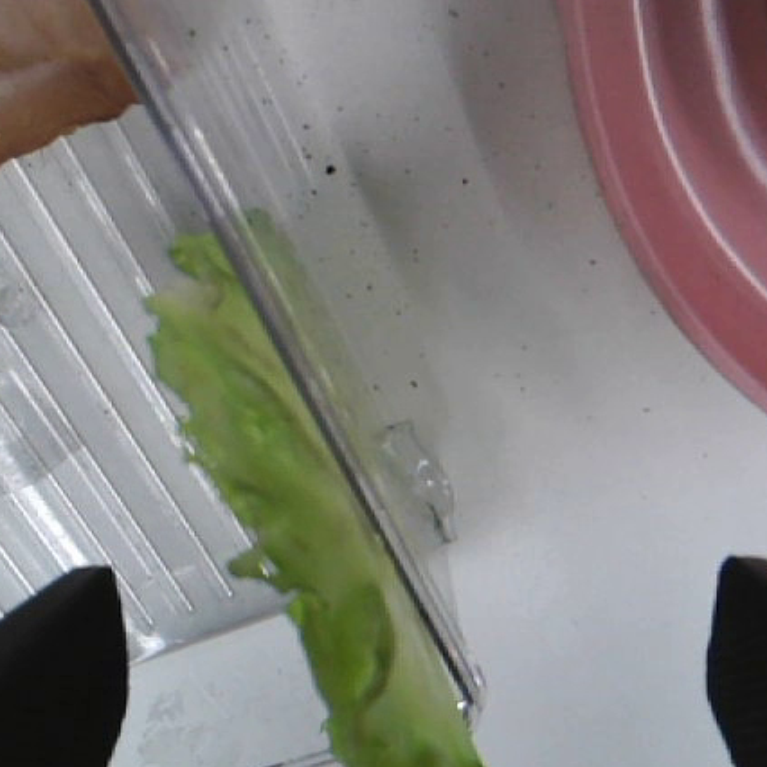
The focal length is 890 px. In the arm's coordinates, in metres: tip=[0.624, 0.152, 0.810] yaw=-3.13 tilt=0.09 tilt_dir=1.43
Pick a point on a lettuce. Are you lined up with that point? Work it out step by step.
Lettuce: pixel (397, 728)
Going straight down, the gripper lands at: (415, 624)
Offset right in the picture ≈ -0.002 m
Offset up in the picture ≈ -0.010 m
Picture right, in the arm's axes = (cos(yaw), sin(yaw)) = (cos(-3.13), sin(-3.13)) = (-1.000, -0.012)
Picture up, in the arm's axes = (-sin(yaw), cos(yaw)) = (0.012, -1.000)
Move = offset right × picture right + offset up × picture up = -0.002 × (-1.000, -0.012) + (-0.010) × (0.012, -1.000) = (0.002, 0.010) m
Target = tip + move = (0.624, 0.152) + (0.002, 0.010) = (0.626, 0.162) m
Distance to move = √(0.002² + 0.010²) = 0.010 m
Lined up (within 0.02 m)? 0.010 < 0.02, so yes
